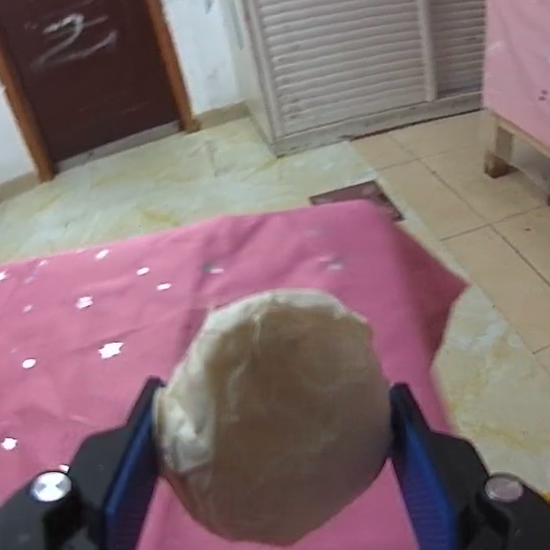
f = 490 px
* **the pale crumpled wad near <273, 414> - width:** 50 millimeters
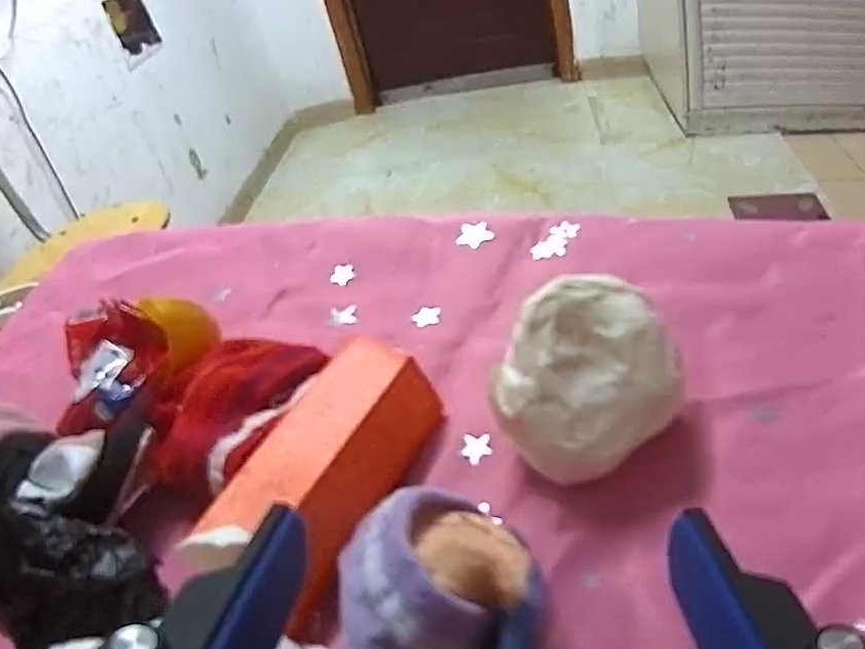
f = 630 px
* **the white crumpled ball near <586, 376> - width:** 54 millimeters
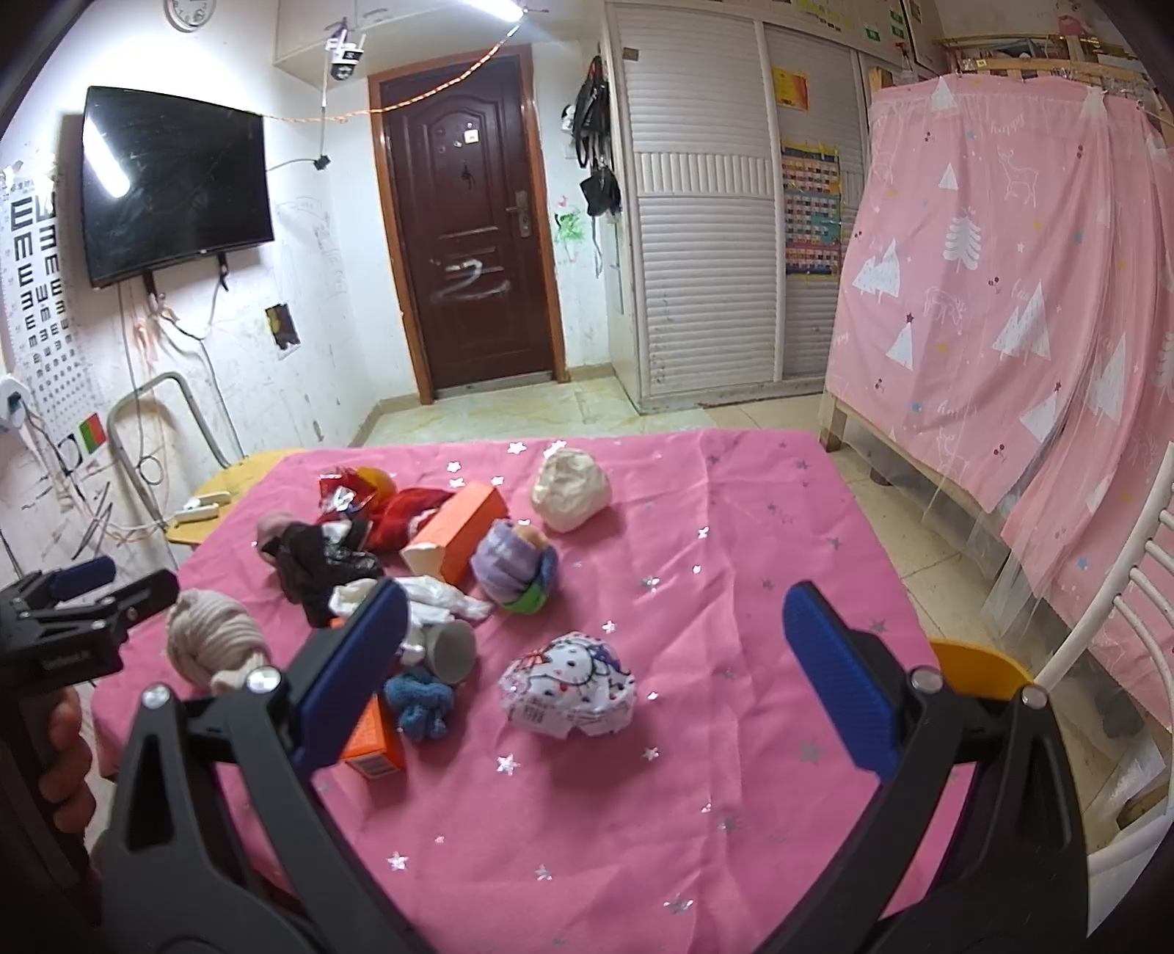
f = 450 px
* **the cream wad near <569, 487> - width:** 55 millimeters
